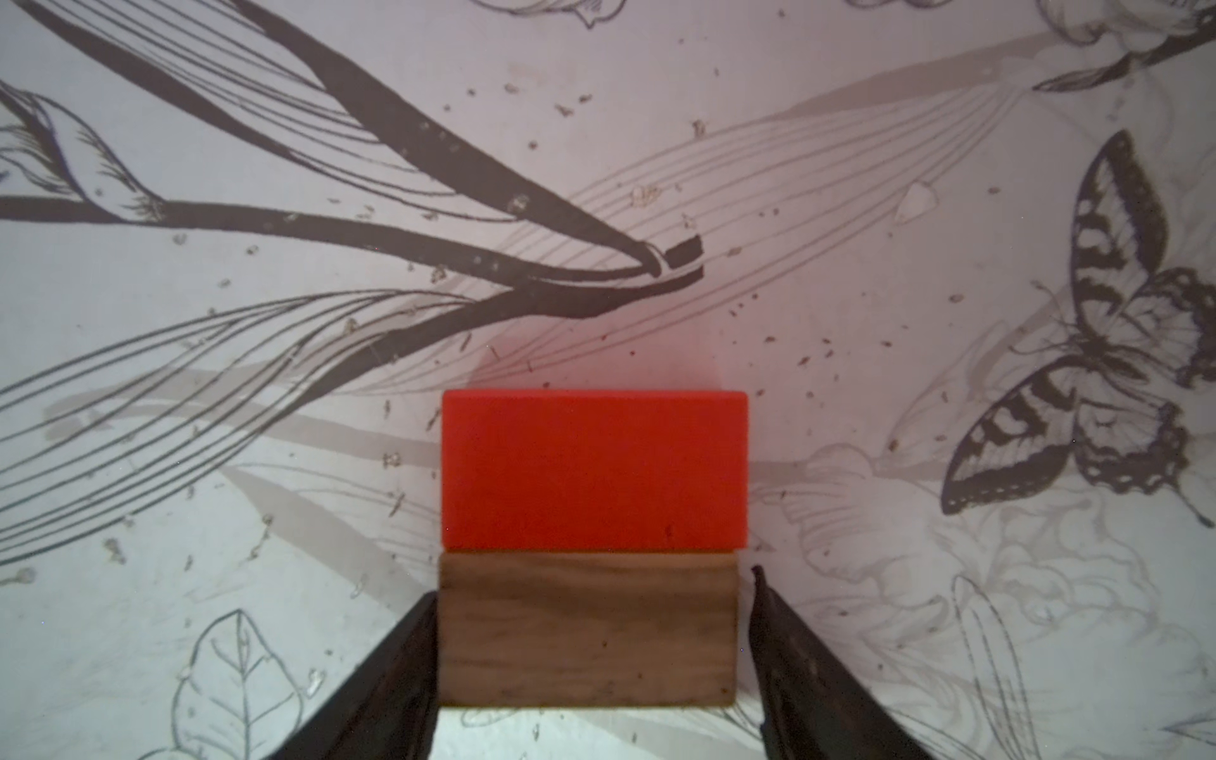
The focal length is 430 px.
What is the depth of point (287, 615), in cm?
9.8
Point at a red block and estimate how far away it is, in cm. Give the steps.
Position in the image: (572, 470)
Opposite edges: (442, 469), (747, 472)
Span in pixels = √((747 - 442)² + (472 - 469)²) = 305 px
Physical span ≈ 6.0 cm
Depth = focal length × physical span / span in pixels = 430 × 6.0 / 305 = 8.5 cm
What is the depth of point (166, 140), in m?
0.096
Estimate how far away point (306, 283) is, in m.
0.097
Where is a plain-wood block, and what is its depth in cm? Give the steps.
Position in the image: (559, 629)
Opposite edges: (437, 629), (736, 629)
Span in pixels = 736 - 437 = 299 px
Physical span ≈ 5.8 cm
Depth = focal length × physical span / span in pixels = 430 × 5.8 / 299 = 8.3 cm
